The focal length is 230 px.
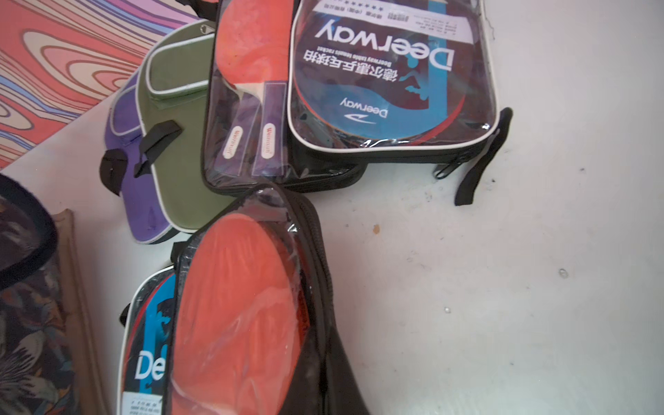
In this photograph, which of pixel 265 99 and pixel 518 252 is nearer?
pixel 518 252

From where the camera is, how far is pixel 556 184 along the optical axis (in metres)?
0.175

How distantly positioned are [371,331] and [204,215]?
0.633 ft

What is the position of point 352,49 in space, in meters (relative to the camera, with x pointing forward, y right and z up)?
(0.204, 0.028, 0.129)

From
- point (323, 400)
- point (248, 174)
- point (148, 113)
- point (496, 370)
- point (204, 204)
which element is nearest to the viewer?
point (323, 400)

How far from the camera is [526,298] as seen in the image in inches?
6.39

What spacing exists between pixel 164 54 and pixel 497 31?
0.384 meters

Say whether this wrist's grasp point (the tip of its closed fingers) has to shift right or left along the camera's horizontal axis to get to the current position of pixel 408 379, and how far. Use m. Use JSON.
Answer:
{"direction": "right", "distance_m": 0.064}

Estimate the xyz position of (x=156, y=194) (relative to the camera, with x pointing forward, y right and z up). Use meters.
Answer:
(0.284, -0.200, 0.015)

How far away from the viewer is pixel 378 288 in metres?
0.194

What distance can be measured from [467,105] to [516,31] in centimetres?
10.5

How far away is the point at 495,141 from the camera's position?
0.618ft

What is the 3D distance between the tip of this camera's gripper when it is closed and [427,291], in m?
0.121

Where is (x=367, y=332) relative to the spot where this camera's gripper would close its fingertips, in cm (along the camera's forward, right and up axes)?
(9.3, 3.7, -4.4)

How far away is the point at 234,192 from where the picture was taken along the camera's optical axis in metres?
0.220

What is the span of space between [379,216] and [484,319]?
104 mm

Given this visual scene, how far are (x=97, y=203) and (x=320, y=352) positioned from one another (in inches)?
17.32

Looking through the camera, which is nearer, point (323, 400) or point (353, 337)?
point (323, 400)

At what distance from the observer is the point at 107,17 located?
0.361 meters

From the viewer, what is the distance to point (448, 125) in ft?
0.596

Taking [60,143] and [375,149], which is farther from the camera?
[60,143]

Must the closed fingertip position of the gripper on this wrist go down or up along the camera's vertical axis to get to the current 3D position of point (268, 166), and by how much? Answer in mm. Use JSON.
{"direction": "up", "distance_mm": 85}

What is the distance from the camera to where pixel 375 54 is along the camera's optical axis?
0.201 m

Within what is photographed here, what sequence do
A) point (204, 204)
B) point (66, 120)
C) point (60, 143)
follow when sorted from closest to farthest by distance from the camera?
point (204, 204), point (60, 143), point (66, 120)

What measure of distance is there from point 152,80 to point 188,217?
182 mm

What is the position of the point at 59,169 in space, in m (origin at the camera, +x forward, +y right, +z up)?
(0.413, -0.465, 0.063)

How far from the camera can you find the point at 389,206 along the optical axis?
210 millimetres
